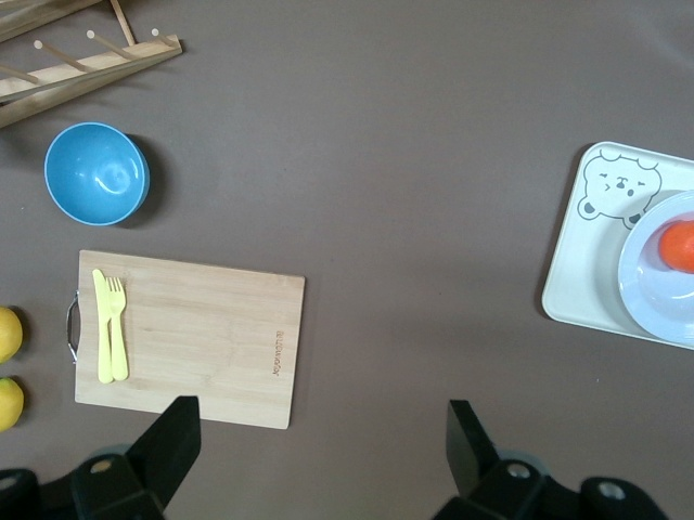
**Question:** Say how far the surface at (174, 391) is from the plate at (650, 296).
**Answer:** About 73.0 cm.

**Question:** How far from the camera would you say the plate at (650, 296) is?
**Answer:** Estimated at 62.0 cm.

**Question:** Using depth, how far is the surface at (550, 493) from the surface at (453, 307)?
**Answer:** ~53.7 cm

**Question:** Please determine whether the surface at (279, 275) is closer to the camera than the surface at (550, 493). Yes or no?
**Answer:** No

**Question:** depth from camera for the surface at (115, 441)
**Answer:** Roughly 65.9 cm from the viewpoint.

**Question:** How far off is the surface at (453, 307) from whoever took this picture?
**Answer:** Looks like 62.9 cm.

